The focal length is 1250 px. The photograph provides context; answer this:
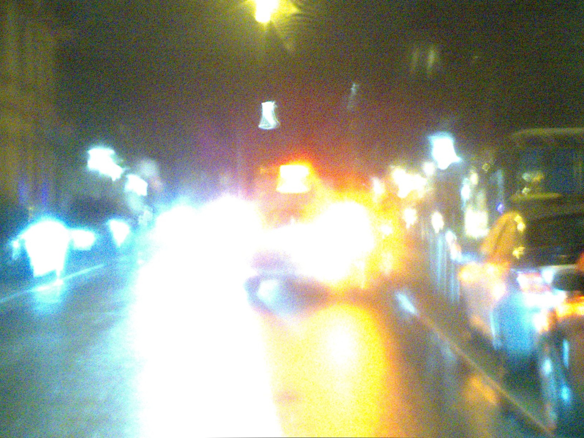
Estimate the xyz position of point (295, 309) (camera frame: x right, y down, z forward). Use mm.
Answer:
(45, 1308, 18197)

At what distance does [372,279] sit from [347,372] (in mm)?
7210

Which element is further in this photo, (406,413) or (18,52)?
(18,52)

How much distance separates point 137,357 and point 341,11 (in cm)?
5183

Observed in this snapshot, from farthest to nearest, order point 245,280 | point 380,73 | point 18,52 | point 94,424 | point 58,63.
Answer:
point 380,73, point 58,63, point 18,52, point 245,280, point 94,424

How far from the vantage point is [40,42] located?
45.6 meters

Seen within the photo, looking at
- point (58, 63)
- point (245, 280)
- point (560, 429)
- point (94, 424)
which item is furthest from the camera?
point (58, 63)

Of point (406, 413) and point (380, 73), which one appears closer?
point (406, 413)

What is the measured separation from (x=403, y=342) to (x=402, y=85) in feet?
163

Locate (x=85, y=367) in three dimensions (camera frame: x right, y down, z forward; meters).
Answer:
(-1.84, 1.31, 11.17)

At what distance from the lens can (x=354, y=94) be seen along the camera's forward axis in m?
62.5

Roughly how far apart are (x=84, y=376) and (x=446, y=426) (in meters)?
3.44

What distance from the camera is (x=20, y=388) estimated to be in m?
9.99

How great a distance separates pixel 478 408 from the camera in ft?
29.9

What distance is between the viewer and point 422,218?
42.4 m

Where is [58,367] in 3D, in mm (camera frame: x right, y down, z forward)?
(-2078, 1315, 11171)

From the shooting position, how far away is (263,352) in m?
12.2

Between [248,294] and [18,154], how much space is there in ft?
81.9

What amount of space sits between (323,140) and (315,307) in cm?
4321

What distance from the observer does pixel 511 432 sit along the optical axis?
26.9 ft

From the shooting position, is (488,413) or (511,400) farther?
(511,400)

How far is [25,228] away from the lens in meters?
23.4

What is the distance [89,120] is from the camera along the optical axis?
49.5 meters
